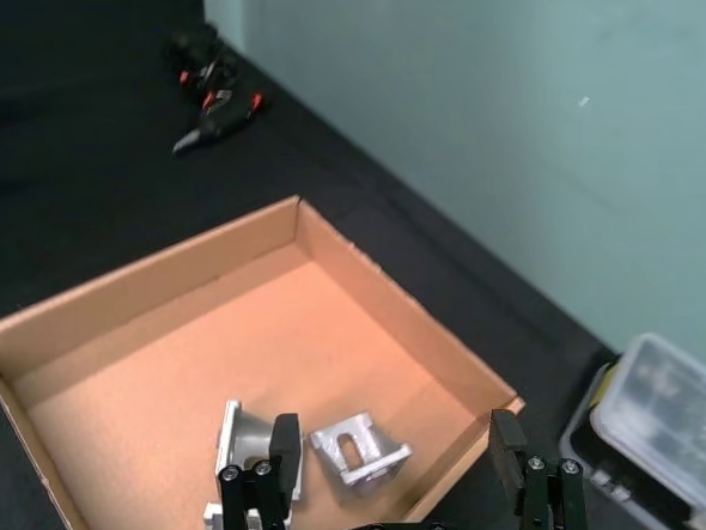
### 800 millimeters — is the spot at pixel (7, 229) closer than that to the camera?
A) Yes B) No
A) Yes

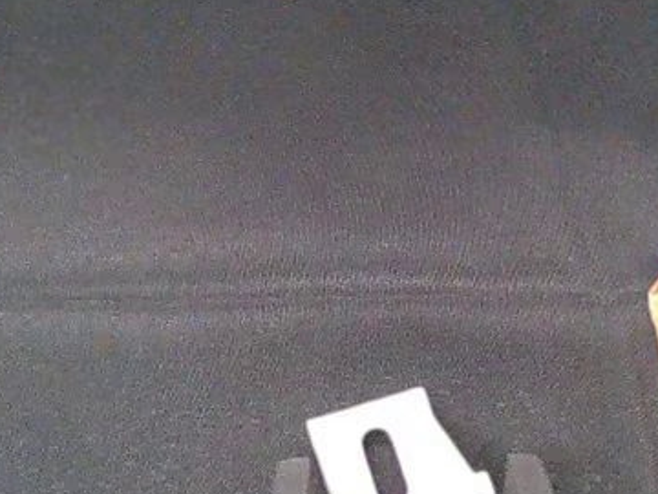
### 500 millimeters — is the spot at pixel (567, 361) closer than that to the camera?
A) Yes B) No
A) Yes

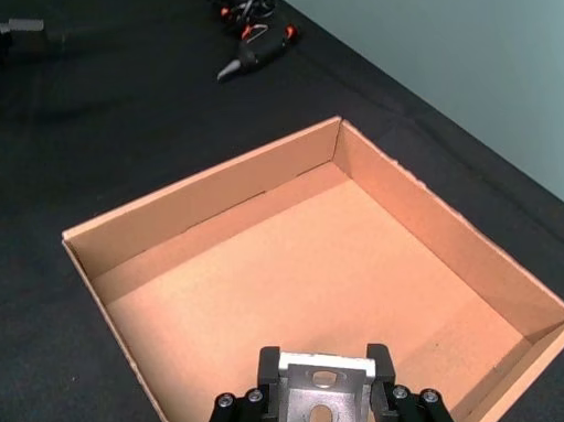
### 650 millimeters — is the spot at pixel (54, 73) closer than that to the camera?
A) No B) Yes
B) Yes

